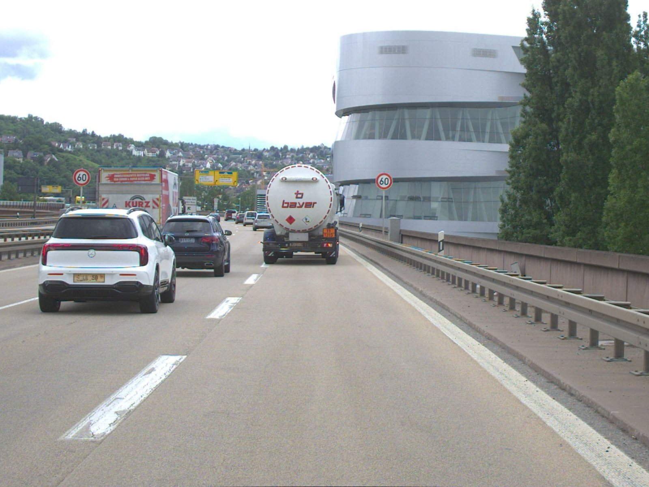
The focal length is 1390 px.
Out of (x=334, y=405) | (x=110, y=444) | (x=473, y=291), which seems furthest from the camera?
(x=473, y=291)

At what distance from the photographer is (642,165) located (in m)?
60.7

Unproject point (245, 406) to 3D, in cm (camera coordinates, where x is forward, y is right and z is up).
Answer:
(1147, -66, -133)

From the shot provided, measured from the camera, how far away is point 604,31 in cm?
7065

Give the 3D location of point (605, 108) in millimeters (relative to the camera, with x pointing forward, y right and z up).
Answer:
(69650, 14081, 6723)

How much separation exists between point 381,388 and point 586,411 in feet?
7.26

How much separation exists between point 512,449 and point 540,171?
234ft

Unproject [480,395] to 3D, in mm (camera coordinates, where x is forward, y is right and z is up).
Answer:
(12348, 1381, -1337)

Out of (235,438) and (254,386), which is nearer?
(235,438)

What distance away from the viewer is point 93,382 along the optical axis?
12.9 m

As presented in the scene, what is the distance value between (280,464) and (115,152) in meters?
47.1

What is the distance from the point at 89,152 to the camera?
200ft

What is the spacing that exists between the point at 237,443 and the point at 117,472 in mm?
1296

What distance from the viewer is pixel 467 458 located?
8.96m

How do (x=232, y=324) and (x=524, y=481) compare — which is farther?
(x=232, y=324)

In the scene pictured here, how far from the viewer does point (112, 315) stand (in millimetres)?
22041

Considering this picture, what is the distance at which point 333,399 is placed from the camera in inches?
468

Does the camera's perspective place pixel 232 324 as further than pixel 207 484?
Yes

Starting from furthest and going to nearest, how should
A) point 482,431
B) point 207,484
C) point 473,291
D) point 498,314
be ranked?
point 473,291 → point 498,314 → point 482,431 → point 207,484

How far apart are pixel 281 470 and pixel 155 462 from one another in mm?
828

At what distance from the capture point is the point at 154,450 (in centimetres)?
923

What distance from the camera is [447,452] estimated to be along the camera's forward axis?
931 cm

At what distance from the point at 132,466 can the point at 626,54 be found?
64.2 meters
